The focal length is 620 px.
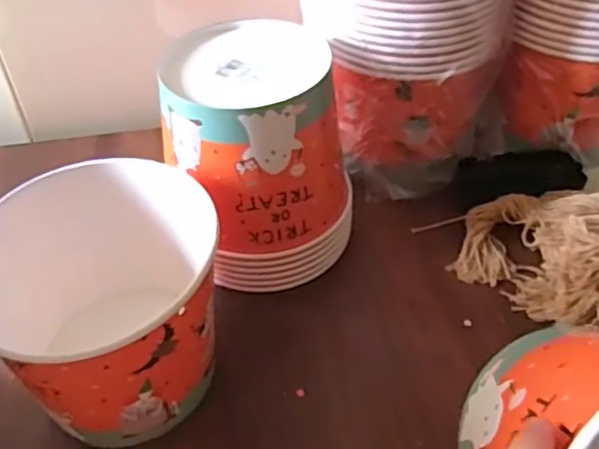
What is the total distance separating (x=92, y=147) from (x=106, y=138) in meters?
0.038

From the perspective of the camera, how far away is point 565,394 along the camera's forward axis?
271 millimetres

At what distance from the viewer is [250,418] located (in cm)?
44.2

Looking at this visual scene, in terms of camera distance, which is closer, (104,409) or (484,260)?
(104,409)

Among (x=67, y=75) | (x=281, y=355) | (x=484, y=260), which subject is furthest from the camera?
(x=67, y=75)

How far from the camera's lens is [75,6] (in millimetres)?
717

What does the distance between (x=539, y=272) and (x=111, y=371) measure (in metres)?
0.352

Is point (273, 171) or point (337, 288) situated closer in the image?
point (273, 171)

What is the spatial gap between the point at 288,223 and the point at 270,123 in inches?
3.60

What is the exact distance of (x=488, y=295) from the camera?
0.521 m

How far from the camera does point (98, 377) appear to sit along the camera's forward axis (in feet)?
1.153

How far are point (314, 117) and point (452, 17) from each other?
0.439 feet

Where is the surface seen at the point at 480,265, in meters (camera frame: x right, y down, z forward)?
(0.152, 0.033, 0.535)

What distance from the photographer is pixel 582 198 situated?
1.752 ft

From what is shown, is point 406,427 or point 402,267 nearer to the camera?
point 406,427

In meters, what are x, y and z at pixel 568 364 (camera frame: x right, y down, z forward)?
(0.120, 0.062, 0.290)

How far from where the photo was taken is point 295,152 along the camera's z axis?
1.493 feet

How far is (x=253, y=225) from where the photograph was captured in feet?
1.592

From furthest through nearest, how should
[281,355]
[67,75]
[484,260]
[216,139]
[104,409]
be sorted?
[67,75]
[484,260]
[281,355]
[216,139]
[104,409]

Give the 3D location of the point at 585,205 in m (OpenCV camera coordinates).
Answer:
(0.238, -0.017, 0.531)

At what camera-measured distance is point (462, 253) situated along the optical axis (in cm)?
54.7

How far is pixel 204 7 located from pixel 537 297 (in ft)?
1.828

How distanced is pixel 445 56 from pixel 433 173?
0.131 metres
